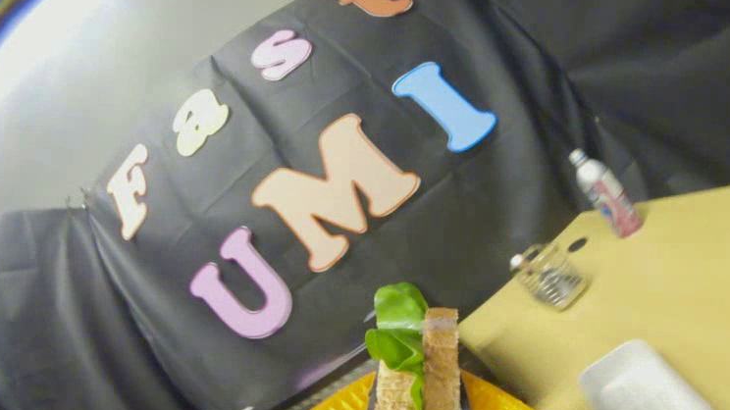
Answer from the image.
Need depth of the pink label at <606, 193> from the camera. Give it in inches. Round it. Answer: 17
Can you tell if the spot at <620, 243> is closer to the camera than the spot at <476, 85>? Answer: yes
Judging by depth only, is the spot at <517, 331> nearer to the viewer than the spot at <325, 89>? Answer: yes
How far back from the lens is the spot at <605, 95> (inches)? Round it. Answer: 28
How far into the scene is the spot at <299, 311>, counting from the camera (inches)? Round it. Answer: 30
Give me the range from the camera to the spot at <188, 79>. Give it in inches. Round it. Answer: 40
